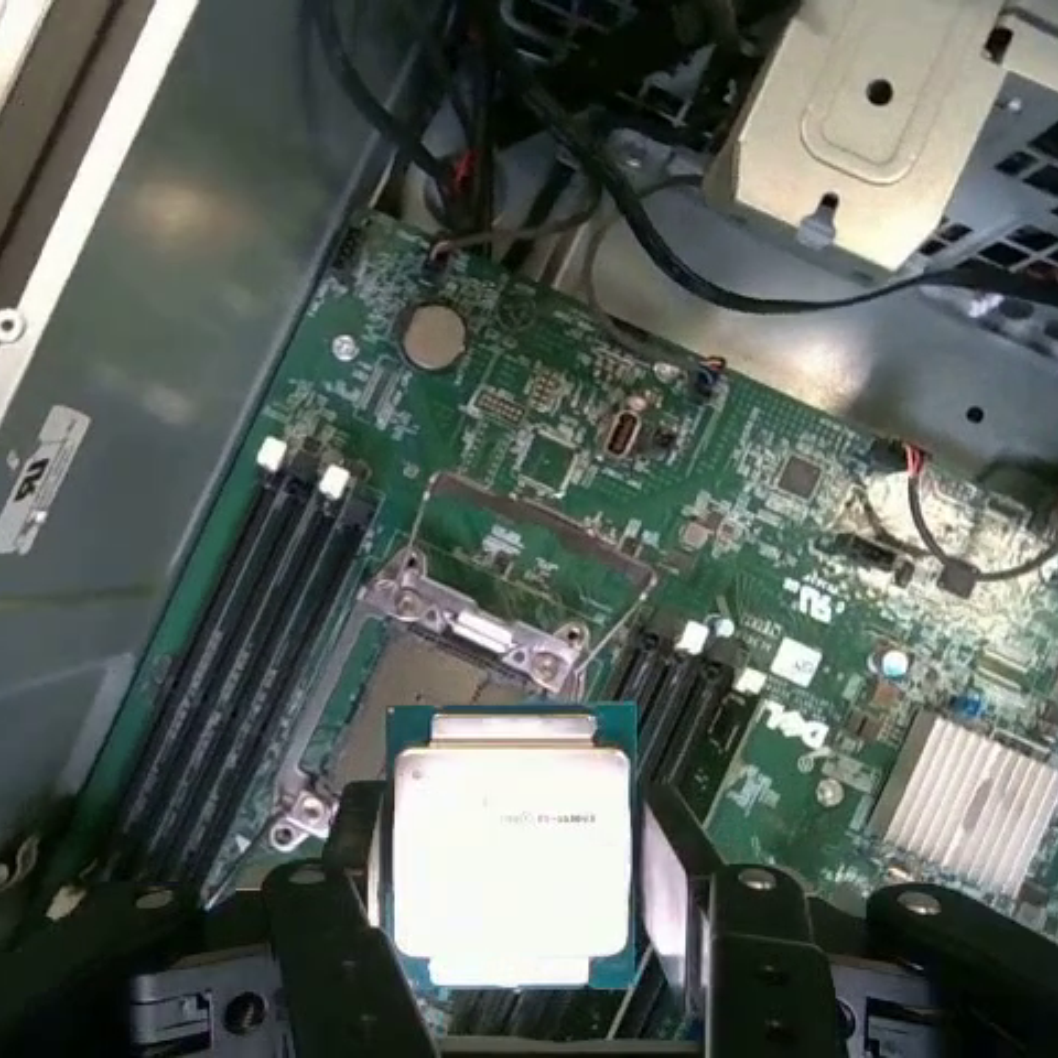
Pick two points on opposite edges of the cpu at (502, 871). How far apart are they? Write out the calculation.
Actual span ≈ 4.6 cm
Opposite edges: (502, 706), (502, 988)
Apparent span = 988 - 706 = 282 px
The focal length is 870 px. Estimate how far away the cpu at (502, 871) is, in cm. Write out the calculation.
Depth = focal length · actual span / apparent span = 870 · 4.6 / 282 = 14.2 cm
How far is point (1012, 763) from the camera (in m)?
0.259
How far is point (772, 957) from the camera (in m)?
0.087
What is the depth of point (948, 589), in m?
0.270
